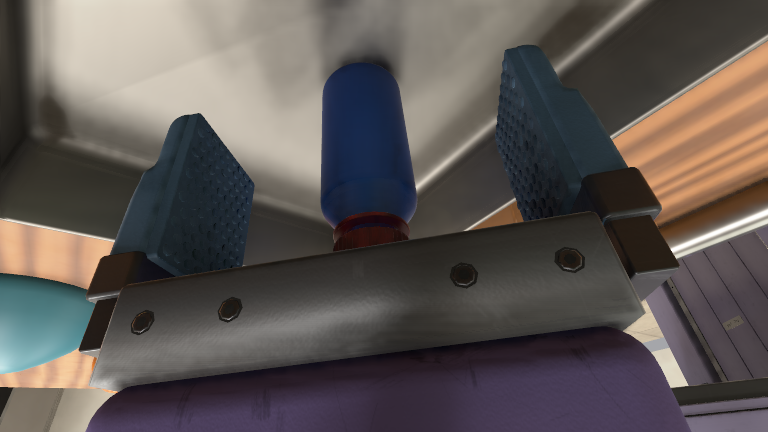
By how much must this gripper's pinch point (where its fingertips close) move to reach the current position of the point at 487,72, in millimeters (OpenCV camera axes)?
(51, -28, 24)

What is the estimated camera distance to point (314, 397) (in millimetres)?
56

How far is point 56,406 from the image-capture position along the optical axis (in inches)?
123.23

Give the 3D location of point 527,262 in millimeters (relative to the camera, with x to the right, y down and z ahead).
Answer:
(25, 8, 63)

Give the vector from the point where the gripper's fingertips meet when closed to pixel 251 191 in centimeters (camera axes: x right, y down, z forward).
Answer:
(-4.3, 2.1, 1.6)

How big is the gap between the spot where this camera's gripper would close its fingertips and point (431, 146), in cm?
6.6

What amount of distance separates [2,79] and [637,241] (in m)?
0.187

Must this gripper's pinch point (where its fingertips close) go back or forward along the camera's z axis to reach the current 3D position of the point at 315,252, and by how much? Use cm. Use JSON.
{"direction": "forward", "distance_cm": 8.7}

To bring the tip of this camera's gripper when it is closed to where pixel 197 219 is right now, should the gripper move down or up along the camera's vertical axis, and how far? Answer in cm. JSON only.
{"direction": "down", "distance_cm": 3.2}

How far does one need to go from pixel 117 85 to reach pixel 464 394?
16.5 centimetres

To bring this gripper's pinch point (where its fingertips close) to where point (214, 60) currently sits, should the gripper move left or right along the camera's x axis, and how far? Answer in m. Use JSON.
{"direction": "left", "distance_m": 0.055}

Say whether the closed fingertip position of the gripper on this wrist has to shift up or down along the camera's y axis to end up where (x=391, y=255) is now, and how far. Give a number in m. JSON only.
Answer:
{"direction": "down", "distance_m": 0.038}

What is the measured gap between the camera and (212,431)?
0.056 m

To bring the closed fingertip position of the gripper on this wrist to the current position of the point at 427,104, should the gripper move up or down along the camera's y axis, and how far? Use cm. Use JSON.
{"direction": "up", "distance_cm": 1.8}

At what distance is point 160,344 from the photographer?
67 millimetres

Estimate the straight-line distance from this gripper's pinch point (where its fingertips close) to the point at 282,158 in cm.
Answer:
7.0

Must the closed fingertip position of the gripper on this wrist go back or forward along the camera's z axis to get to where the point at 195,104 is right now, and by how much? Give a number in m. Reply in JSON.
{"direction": "forward", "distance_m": 0.025}

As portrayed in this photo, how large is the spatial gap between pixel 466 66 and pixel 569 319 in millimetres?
119

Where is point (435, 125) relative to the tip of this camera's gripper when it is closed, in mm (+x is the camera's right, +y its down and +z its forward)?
(33, -12, 46)

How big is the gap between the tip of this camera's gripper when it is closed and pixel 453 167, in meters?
0.079
